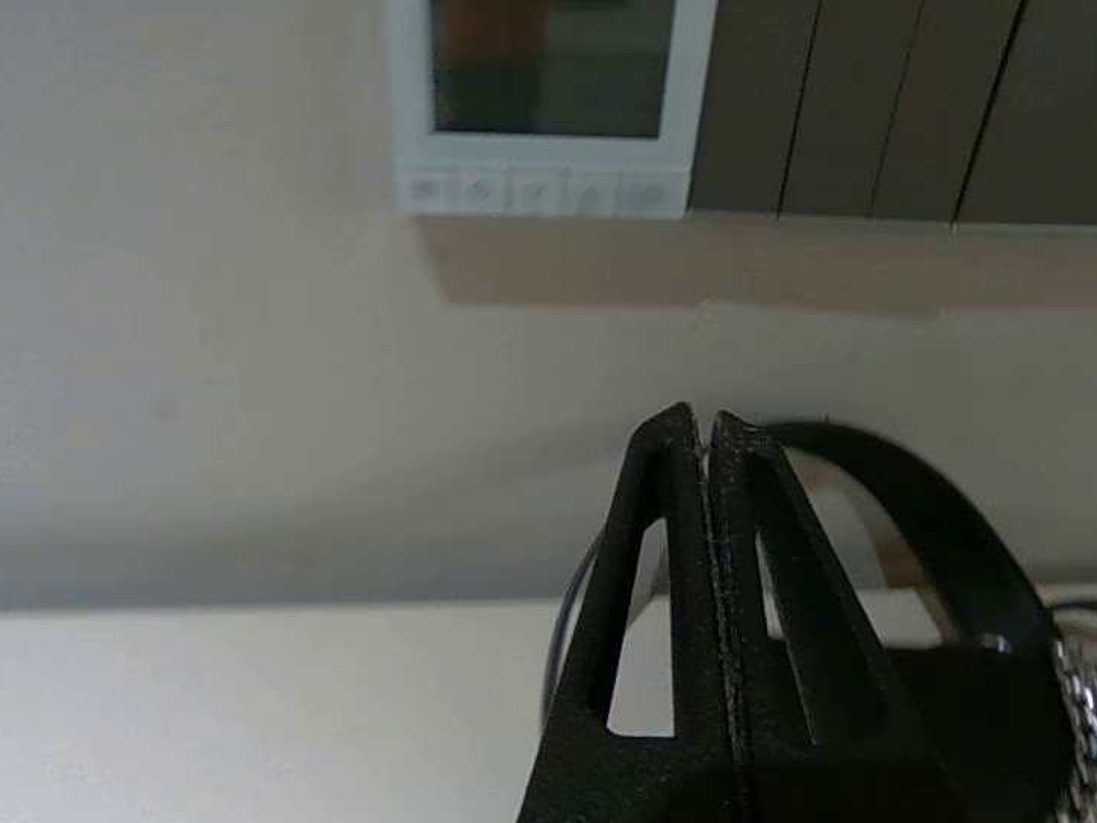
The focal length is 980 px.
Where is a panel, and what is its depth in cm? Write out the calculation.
Position in the image: (551, 65)
Opposite edges: (389, 66), (704, 66)
Apparent span = 704 - 389 = 315 px
Physical span ≈ 8.4 cm
Depth = focal length * physical span / apparent span = 980 * 8.4 / 315 = 26.1 cm
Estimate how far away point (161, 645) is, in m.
0.372
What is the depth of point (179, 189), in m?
0.295
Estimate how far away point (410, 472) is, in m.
0.383
